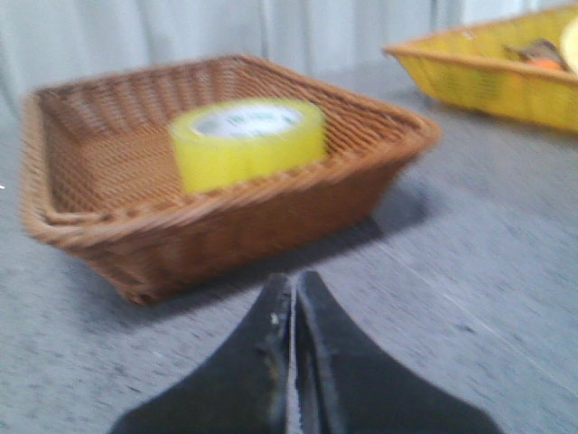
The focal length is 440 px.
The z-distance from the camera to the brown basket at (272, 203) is 22.6 centimeters.
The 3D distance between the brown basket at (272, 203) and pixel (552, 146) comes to 30.6 centimeters.
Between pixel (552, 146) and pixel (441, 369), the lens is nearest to pixel (441, 369).
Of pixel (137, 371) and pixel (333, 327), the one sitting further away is pixel (137, 371).
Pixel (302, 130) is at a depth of 29.2 centimeters.
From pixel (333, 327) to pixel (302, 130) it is 22.1 centimeters.
